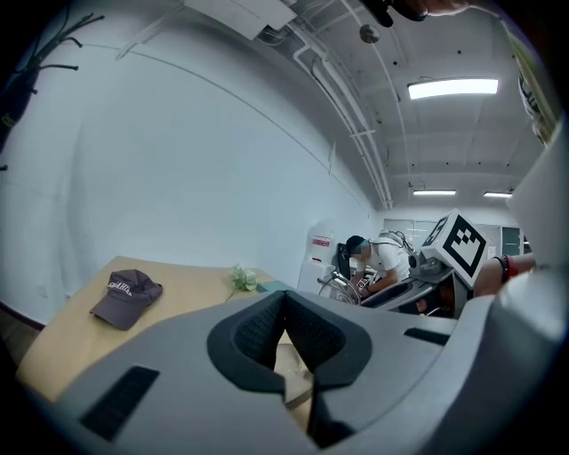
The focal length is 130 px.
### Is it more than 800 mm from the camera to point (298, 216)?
yep

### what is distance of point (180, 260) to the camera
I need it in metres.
Around 0.820 m.

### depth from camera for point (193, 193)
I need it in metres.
Point (193, 193) sits about 0.870 m away.

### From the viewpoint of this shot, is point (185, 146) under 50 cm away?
nope

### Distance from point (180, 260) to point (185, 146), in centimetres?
Straight line: 85.5 cm.

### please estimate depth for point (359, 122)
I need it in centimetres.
173.1 cm.

